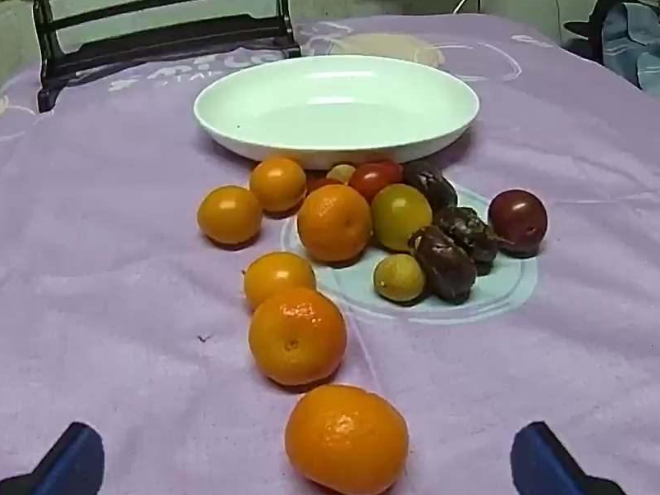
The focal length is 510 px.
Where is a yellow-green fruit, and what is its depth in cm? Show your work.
Location: (398, 277)
Opposite edges: (373, 278), (424, 278)
Size in pixels = 424 - 373 = 51 px
Actual size ≈ 2.7 cm
Distance from the camera = focal length · actual size / size in pixels = 510 · 2.7 / 51 = 27.0 cm
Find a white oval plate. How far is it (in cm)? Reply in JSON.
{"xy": [321, 114], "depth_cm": 46.5}
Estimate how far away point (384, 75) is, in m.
0.512
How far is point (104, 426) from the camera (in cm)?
21.0
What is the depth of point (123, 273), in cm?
29.7
